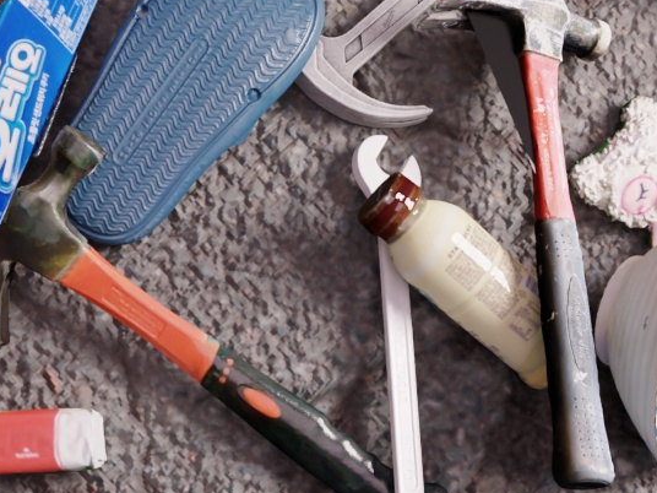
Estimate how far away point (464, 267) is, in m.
0.675
